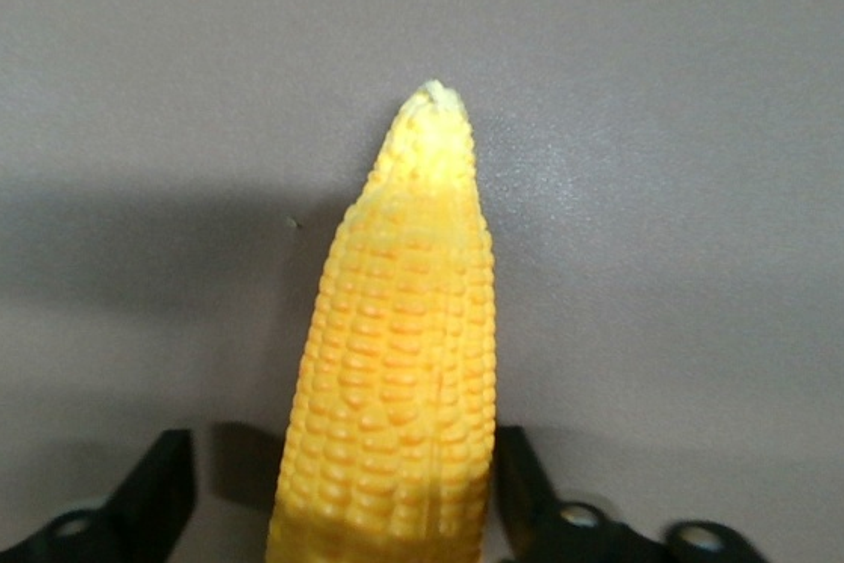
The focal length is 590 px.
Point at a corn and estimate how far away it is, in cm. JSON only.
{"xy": [403, 317], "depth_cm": 11.7}
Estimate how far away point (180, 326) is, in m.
0.152
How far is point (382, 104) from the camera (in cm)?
14.9
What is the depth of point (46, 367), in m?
0.151
